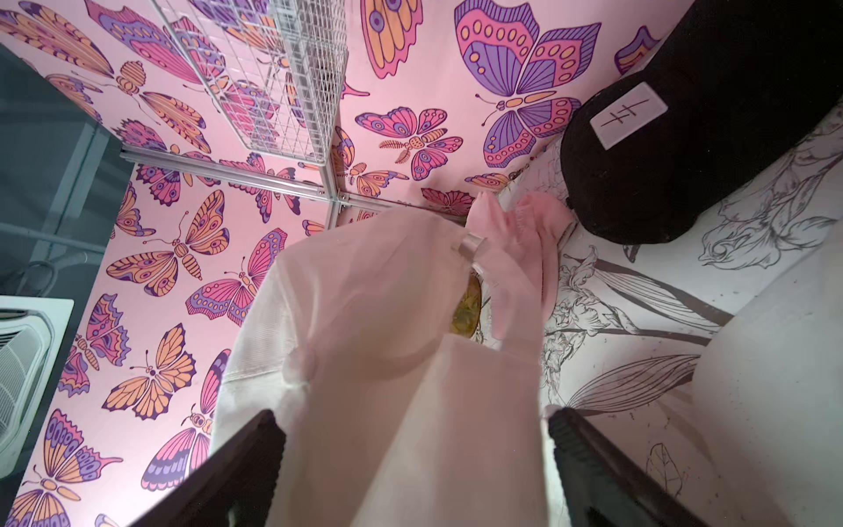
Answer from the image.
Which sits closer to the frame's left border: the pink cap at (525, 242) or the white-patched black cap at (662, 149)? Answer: The pink cap
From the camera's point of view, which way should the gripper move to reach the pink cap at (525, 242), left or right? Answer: Right
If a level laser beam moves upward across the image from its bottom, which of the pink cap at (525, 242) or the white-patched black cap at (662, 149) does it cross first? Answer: The pink cap
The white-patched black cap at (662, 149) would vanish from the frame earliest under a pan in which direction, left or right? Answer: Left
